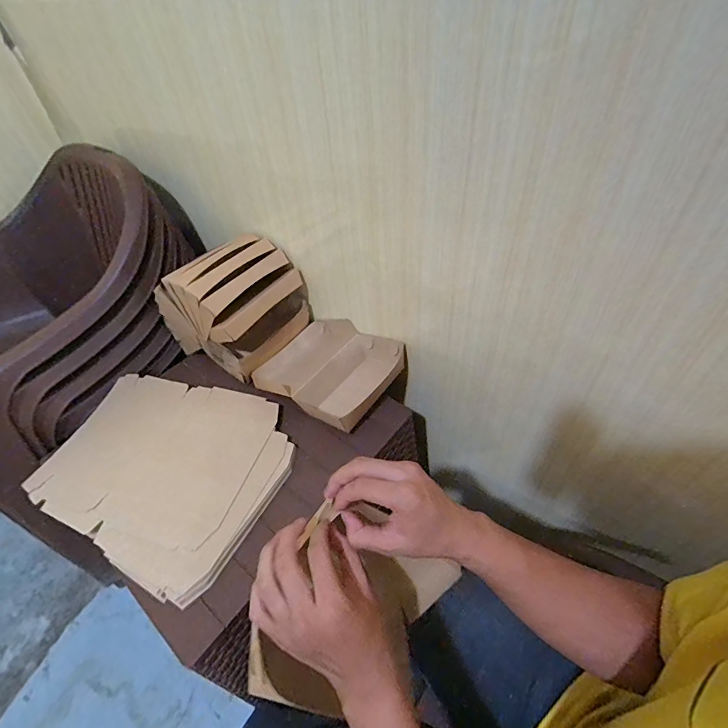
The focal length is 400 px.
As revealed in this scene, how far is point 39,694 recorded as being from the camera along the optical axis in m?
0.942

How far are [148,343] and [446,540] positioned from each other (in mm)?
678

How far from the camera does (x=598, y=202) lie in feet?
1.230

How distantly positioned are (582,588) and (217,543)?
1.418 ft

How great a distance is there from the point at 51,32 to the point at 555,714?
136.3cm

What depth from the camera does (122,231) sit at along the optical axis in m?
0.738

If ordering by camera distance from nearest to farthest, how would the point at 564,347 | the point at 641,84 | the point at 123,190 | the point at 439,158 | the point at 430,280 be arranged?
the point at 641,84 < the point at 439,158 < the point at 564,347 < the point at 430,280 < the point at 123,190

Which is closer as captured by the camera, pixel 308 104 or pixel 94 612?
pixel 308 104

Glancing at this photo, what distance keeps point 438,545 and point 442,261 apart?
1.120 ft

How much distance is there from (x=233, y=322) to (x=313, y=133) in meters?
0.305

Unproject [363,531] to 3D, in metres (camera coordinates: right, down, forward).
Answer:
(-0.001, 0.158, 0.381)

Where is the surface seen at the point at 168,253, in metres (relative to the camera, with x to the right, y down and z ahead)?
(-0.378, -0.213, 0.779)

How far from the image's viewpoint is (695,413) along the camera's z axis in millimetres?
441

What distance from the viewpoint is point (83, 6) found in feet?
2.219

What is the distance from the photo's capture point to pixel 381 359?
723 mm

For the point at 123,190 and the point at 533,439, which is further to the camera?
the point at 123,190

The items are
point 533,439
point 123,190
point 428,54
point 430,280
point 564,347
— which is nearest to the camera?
point 428,54

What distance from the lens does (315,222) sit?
63.9cm

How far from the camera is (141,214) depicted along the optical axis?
737 millimetres

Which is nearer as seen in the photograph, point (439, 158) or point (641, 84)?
point (641, 84)

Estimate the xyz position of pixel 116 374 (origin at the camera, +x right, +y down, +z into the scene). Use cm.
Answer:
(-46.6, 2.0, 76.0)

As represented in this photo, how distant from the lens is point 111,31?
67.0 cm
